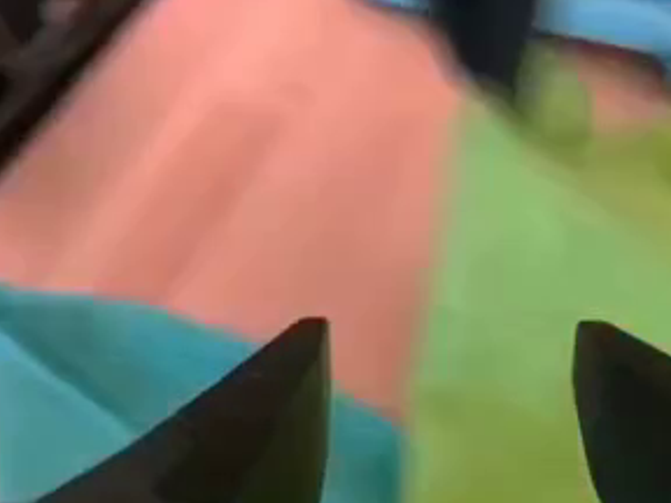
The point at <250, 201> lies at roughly 0.29 meters from the camera.
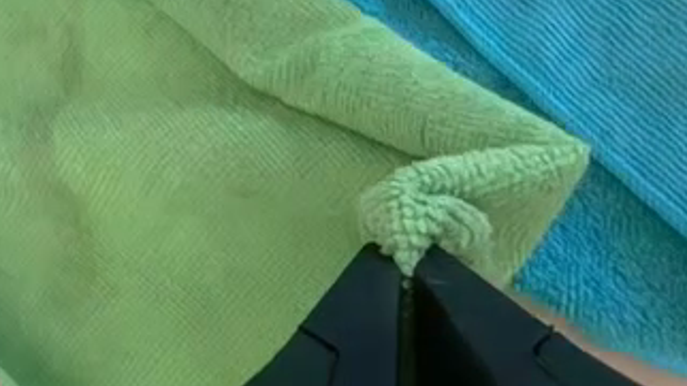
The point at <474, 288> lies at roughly 0.09 meters from the camera.
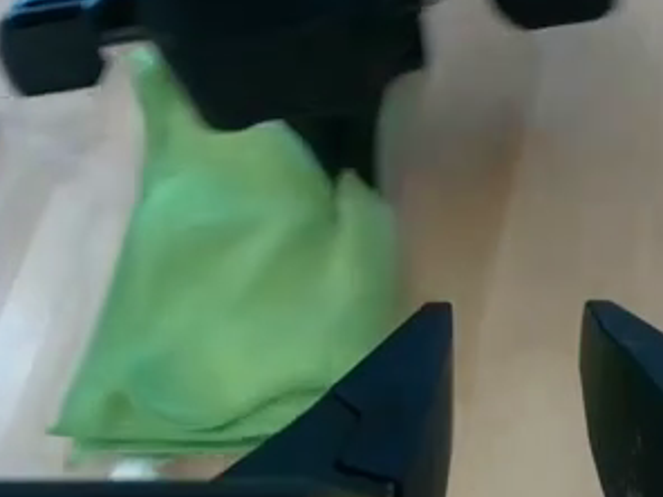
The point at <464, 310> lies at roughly 0.24 meters from the camera.
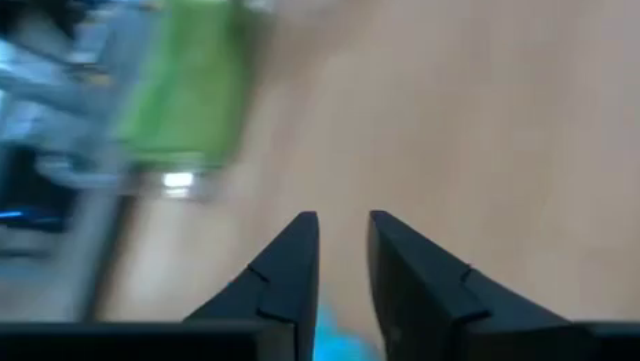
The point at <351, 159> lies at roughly 0.33 meters from the camera.
